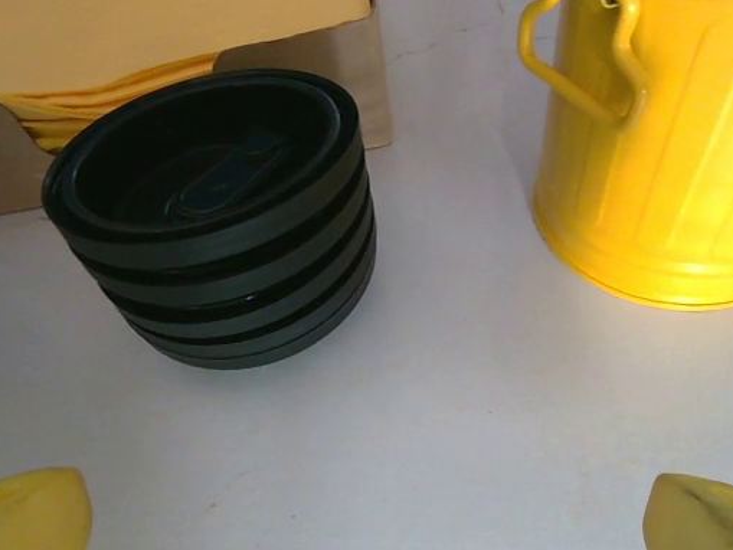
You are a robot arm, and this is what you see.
The 3D distance between the surface at (403, 25) and the surface at (585, 491) comes to 260 millimeters.
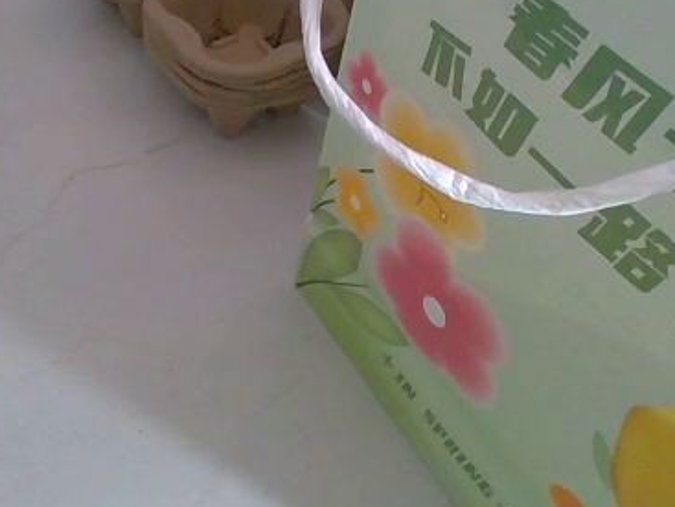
The 3D distance between the surface at (493, 482) and the surface at (361, 399) comes to 77 millimeters.
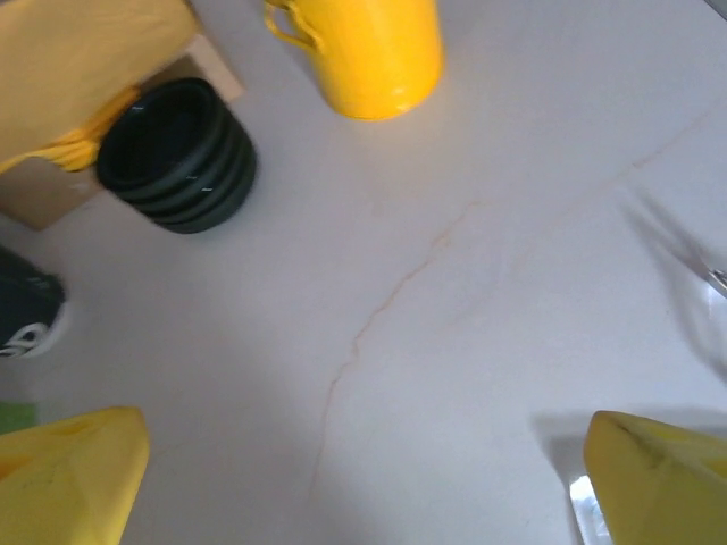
The 3D distance between the surface at (461, 250) and the surface at (145, 304) comes to 211 millimeters.
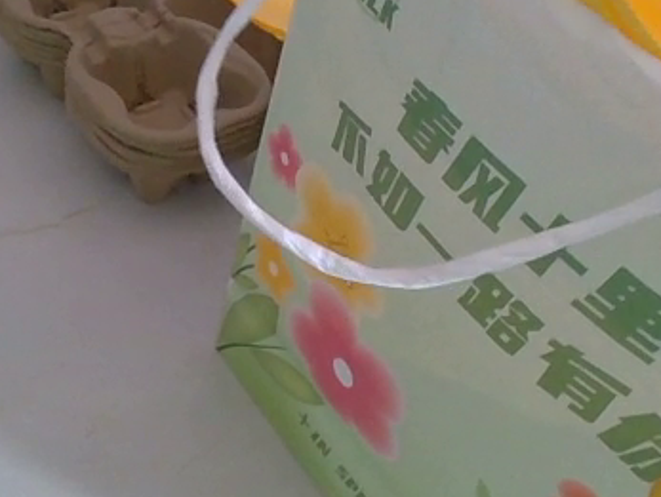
The 3D distance between the surface at (538, 282) and the surface at (450, 467) comes to 89 millimeters.
